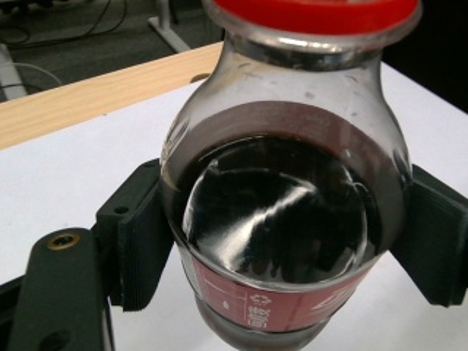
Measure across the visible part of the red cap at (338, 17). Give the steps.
Real size ~ 2.7 cm
Opposite edges: (242, 17), (408, 17)
Size in the image = 408 - 242 = 166 px
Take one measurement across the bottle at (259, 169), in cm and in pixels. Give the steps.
Real size ~ 6.3 cm
Opposite edges: (160, 164), (410, 179)
Size in the image = sqrt((410 - 160)**2 + (179 - 164)**2) = 250 px
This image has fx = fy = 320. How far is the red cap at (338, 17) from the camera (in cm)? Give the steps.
Depth = focal length * real size / size in the image = 320 * 2.7 / 166 = 5.2 cm
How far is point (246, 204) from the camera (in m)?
0.069
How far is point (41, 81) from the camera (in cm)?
129.0
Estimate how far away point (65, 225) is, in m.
0.251
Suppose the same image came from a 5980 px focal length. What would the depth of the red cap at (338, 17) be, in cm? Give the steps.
Depth = focal length * real size / size in the image = 5980 * 2.7 / 166 = 97.3 cm
